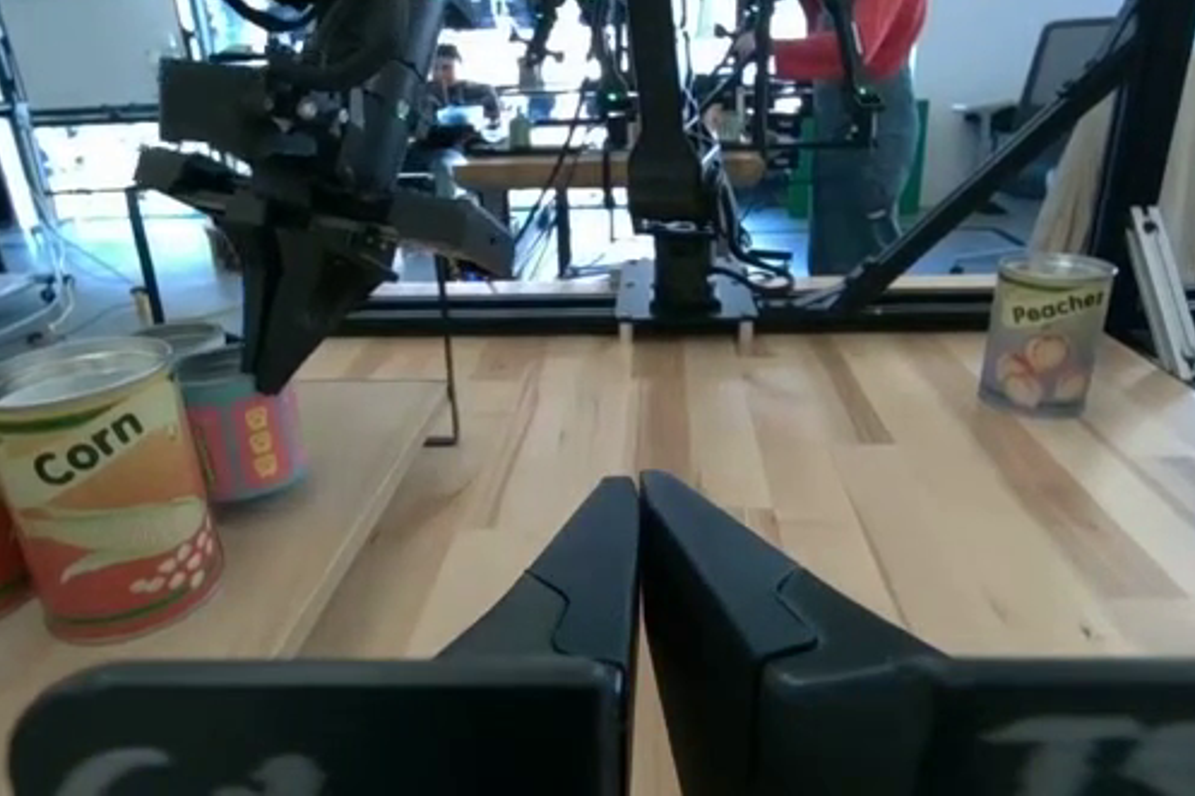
I'm curious how long the Corn can near (97, 520) is. I need it in cm.
11.4 centimetres.

Tell me how far it is between the Corn can near (97, 520) and the red can near (241, 424). I need it in cm.
7.8 centimetres.

